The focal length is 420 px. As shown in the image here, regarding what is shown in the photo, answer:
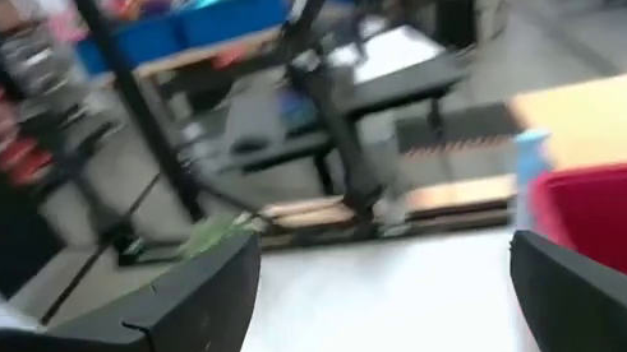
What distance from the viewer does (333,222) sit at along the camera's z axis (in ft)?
3.190

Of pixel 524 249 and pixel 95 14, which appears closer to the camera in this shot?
pixel 524 249

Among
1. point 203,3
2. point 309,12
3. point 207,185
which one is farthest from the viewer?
point 203,3

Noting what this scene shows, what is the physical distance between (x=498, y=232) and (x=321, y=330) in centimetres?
43.9

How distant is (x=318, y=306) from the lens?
2.658 feet

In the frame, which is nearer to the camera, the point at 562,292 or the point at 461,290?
the point at 562,292

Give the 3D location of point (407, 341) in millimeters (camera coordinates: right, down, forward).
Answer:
(165, 286, 698)

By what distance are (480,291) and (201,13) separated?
1958 mm

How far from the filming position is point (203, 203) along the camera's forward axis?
3.242 feet

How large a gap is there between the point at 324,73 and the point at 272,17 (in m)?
1.567

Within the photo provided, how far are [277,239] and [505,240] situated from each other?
0.514 m

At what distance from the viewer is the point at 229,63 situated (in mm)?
2339

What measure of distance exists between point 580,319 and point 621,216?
694mm

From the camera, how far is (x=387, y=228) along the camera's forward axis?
0.938m

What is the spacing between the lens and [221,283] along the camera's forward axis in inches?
3.15

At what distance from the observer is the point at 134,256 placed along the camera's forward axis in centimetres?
105.3

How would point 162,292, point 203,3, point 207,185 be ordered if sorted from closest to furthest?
point 162,292
point 207,185
point 203,3

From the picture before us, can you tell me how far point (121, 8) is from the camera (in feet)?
7.171

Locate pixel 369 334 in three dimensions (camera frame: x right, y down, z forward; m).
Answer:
(0.102, 0.285, 0.728)

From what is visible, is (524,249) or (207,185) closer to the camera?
(524,249)

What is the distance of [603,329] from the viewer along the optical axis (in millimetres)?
68

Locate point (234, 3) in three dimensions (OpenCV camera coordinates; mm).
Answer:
(-402, -890, 2156)

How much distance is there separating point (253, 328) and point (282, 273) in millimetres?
147
